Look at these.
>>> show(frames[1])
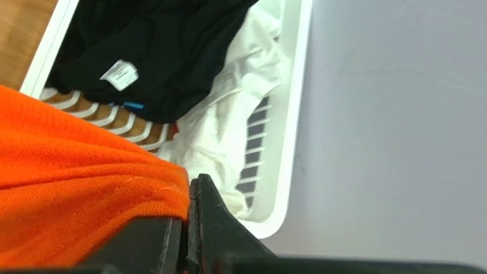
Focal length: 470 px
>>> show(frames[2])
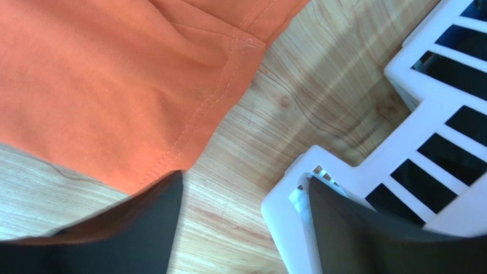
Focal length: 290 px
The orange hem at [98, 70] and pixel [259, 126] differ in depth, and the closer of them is the orange hem at [98, 70].
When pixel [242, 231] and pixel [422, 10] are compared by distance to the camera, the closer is pixel [422, 10].
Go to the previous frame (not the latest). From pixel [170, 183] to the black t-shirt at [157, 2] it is 38.3 centimeters.
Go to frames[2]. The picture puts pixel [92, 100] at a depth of 15.7 centimeters.
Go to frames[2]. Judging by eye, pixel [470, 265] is 4.2 centimeters from the camera.
